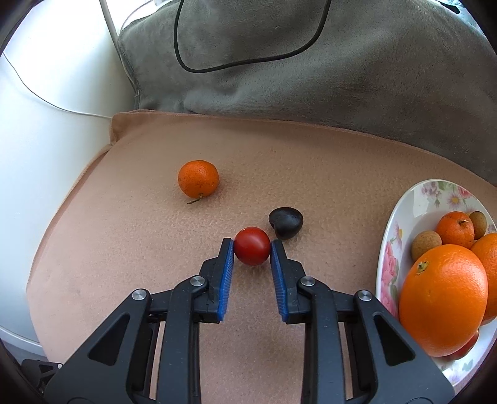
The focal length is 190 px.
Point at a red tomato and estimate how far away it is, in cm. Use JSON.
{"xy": [252, 244], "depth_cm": 11.1}
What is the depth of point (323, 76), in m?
0.137
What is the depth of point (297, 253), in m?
0.132
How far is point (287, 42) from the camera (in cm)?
13.4
